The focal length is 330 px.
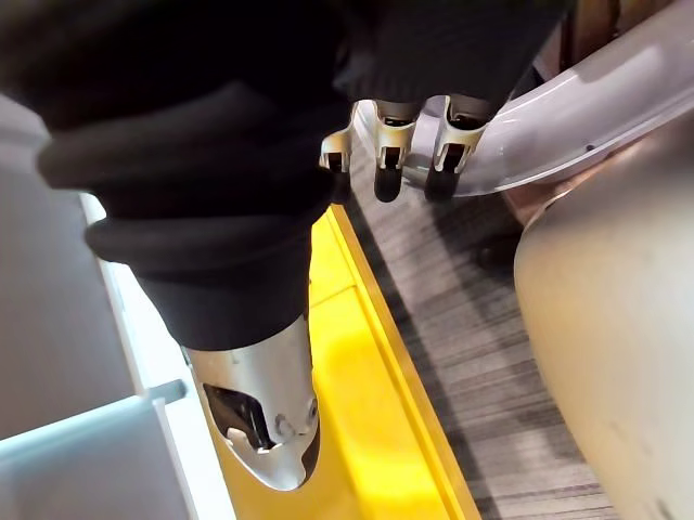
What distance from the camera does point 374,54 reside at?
0.180ft

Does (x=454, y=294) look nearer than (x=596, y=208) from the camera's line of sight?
No

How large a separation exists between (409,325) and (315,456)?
58.0 cm

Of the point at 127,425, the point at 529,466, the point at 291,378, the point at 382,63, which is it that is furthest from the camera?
the point at 127,425

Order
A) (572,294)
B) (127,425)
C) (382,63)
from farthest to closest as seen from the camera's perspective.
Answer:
(127,425), (572,294), (382,63)

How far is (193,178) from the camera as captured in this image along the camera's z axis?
0.163 ft

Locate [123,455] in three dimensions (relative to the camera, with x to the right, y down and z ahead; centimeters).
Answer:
(-54.4, 46.9, 82.6)

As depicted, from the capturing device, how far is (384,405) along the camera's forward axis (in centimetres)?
50.9

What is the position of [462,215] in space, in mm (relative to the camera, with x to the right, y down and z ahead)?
(227, -102, 600)

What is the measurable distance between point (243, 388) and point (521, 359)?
0.594 metres

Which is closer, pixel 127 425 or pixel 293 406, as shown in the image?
pixel 293 406

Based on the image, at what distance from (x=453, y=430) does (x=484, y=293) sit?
266mm

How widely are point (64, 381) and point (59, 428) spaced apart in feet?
0.360

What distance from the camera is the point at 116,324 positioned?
96.3cm

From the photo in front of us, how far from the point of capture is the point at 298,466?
0.304 ft

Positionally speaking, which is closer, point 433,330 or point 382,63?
point 382,63

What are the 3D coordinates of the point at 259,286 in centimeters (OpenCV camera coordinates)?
(-1.5, 0.3, 6.4)

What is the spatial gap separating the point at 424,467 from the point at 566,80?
50.9 centimetres

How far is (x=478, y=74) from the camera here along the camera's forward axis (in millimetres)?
64

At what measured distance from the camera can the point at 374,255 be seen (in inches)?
27.33

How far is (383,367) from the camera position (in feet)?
1.708

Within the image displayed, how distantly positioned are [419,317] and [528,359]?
194mm

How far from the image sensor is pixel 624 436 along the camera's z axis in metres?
0.091
